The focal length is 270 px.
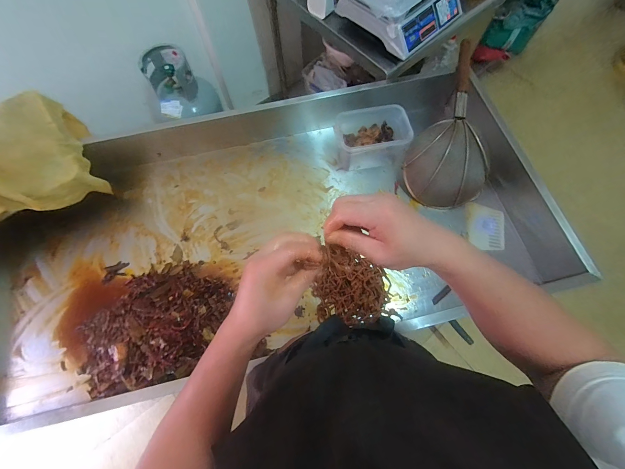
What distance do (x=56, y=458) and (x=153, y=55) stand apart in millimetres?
1669

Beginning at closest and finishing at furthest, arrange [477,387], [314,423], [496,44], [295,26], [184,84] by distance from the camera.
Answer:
[314,423]
[477,387]
[184,84]
[295,26]
[496,44]

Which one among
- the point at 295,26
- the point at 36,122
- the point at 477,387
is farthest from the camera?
the point at 295,26

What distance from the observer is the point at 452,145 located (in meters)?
0.795

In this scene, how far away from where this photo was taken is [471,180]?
816mm

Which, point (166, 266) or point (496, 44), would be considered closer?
point (166, 266)

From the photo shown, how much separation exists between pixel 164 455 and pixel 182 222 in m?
0.726

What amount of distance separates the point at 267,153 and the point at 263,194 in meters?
0.166

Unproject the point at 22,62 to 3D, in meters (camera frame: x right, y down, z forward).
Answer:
(-1.063, -0.630, 0.994)

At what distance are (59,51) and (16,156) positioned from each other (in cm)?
70.0

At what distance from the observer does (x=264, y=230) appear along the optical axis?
897 mm

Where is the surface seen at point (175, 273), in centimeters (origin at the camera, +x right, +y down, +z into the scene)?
(-41.3, 11.6, 82.0)

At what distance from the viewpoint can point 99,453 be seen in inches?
45.51

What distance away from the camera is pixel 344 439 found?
0.216 m

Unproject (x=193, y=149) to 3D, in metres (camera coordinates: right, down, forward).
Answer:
(-0.443, -0.315, 1.006)

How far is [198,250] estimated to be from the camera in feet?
2.838

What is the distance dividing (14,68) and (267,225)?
1.100 metres

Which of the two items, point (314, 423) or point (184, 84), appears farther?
point (184, 84)

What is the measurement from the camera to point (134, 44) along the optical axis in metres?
1.129

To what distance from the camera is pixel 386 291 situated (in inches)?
31.06

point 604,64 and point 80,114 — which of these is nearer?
point 80,114

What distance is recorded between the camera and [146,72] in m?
1.008

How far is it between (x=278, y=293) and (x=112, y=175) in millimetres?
957
